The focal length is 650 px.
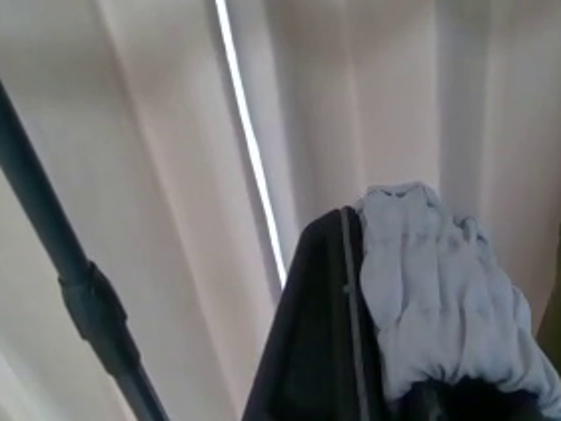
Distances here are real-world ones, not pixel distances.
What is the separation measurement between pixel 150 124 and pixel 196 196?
0.310ft

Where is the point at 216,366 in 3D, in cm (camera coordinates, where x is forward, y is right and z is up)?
(89.8, -8.7, -22.2)

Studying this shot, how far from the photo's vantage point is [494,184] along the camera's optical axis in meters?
0.686

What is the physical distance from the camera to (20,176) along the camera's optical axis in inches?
11.21

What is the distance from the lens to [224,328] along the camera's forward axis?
0.837m

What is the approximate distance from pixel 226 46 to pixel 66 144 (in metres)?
0.183

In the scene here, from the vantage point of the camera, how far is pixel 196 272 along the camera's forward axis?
2.551ft

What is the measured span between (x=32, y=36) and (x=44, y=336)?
406mm

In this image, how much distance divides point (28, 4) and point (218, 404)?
620mm

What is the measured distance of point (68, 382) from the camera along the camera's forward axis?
0.875 m

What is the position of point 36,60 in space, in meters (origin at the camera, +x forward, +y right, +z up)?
(0.567, -0.204, 0.125)

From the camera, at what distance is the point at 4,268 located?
72.6cm

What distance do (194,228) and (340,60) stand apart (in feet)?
0.831

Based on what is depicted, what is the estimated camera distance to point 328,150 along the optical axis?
65.2 centimetres

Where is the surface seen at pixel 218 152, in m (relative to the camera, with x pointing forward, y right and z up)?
(0.633, -0.057, 0.054)

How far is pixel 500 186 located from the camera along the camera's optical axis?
2.260 feet

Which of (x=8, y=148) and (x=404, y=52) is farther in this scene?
(x=404, y=52)

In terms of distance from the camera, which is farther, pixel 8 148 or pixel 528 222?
pixel 528 222

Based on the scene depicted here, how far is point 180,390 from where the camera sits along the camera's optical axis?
0.895m

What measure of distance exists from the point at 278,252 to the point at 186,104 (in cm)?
20.7
